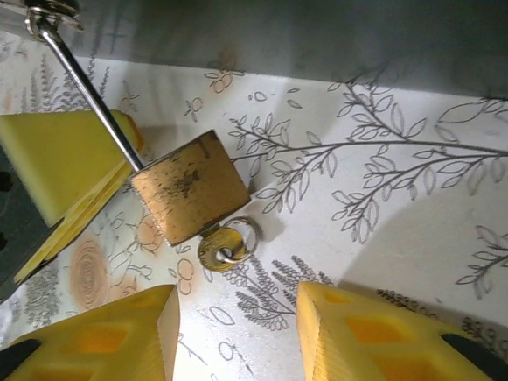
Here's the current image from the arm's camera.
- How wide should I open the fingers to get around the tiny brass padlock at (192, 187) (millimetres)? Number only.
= 27
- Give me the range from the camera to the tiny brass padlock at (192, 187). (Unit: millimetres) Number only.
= 99
